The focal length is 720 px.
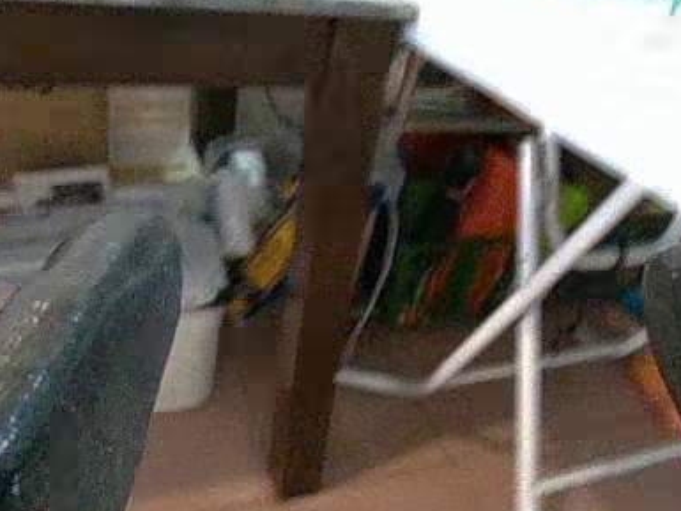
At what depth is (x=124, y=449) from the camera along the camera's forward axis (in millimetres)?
82

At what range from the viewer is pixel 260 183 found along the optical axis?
47.92 inches

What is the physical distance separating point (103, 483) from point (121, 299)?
0.019m

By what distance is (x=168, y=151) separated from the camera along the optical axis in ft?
3.978

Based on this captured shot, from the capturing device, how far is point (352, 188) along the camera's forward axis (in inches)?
31.04

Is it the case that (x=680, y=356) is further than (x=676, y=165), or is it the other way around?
(x=676, y=165)

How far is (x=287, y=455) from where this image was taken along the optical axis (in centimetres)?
100.8

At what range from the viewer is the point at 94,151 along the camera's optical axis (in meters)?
1.137

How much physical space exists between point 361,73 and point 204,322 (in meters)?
0.522

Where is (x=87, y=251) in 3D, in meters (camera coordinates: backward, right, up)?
(-0.084, -0.029, 0.001)

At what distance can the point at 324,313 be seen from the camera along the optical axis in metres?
0.880

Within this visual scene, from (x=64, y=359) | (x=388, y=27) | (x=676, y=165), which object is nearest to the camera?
(x=64, y=359)

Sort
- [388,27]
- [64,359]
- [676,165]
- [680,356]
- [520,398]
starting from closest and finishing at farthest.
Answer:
[64,359] → [680,356] → [676,165] → [388,27] → [520,398]

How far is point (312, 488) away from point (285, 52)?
0.659m

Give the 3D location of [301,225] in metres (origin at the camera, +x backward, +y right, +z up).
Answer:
(-0.822, -0.044, 0.035)

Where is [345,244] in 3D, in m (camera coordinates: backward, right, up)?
(-0.832, 0.006, 0.013)

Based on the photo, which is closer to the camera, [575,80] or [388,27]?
[575,80]

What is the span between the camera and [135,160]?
1.199m

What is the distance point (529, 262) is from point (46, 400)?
865 millimetres

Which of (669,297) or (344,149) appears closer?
(669,297)

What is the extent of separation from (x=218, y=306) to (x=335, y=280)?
0.288 metres

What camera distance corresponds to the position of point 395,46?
27.32 inches
